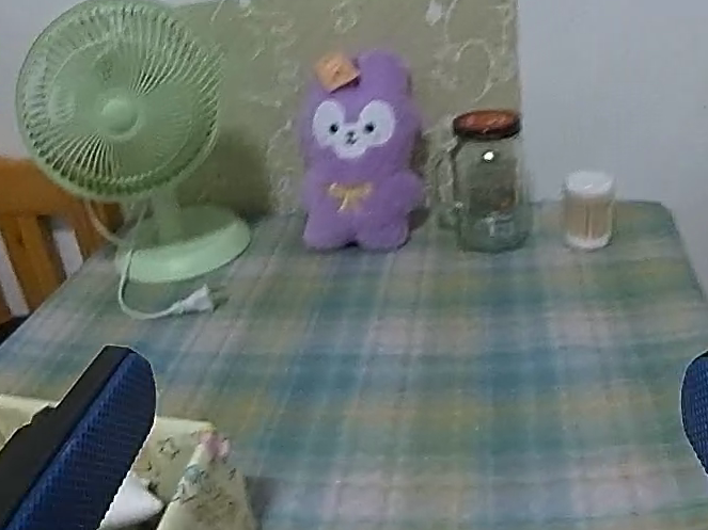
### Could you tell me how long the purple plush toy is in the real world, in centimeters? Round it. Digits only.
21

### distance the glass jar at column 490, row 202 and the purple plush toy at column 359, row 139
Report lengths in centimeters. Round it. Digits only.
15

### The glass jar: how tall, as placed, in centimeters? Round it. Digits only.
14

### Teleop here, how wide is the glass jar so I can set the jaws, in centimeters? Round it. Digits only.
8

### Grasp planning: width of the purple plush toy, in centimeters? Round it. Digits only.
12

